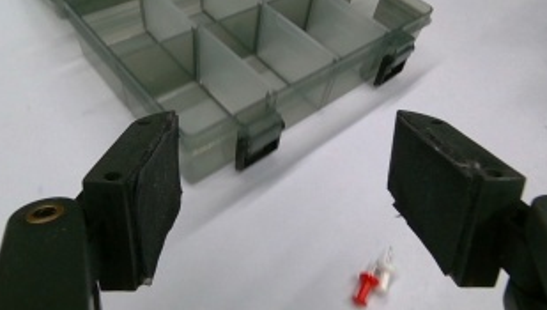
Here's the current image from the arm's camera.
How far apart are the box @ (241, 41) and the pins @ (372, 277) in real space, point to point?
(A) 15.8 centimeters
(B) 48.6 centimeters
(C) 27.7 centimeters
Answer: A
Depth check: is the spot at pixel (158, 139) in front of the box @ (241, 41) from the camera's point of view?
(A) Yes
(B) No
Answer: A
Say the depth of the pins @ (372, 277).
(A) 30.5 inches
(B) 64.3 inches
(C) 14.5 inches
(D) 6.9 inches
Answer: D
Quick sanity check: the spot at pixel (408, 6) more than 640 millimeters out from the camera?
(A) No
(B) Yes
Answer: A
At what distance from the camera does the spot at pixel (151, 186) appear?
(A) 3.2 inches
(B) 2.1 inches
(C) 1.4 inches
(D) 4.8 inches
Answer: A
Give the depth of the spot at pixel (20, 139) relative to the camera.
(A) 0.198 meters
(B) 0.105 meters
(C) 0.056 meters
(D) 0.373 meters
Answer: A
